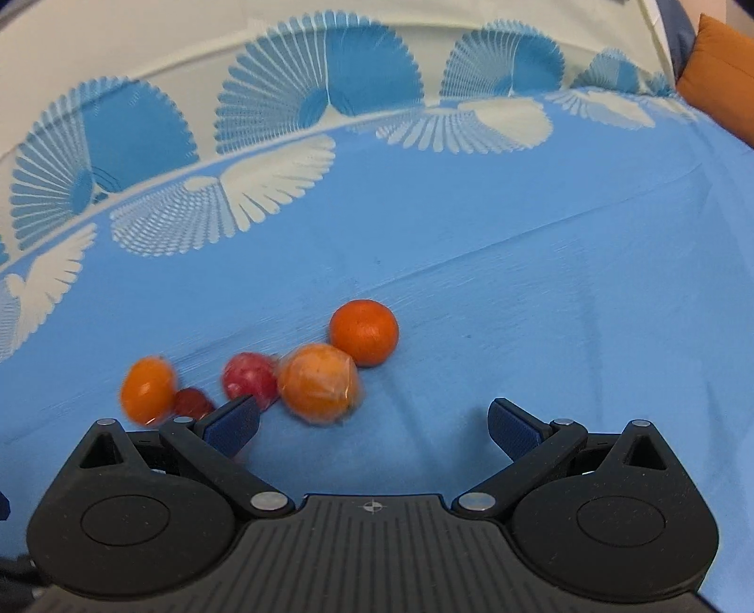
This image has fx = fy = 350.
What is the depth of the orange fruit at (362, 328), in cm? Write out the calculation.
Actual size ≈ 3.7 cm
Endpoints: (338, 308), (392, 352)
Size in pixels = √((392 − 338)² + (352 − 308)²) = 70 px
Depth = focal length × actual size / size in pixels = 350 × 3.7 / 70 = 18.5 cm
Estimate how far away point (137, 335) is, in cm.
21.6
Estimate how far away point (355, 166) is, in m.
0.320
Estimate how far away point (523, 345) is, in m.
0.181
